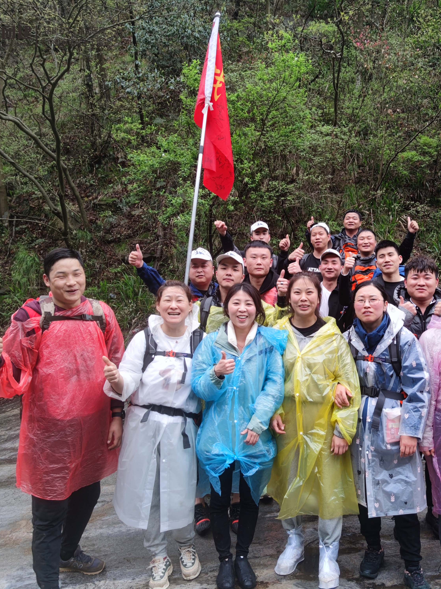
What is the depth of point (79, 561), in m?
3.667
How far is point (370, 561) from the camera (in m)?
3.710
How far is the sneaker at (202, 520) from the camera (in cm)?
427.0
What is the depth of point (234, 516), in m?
4.407
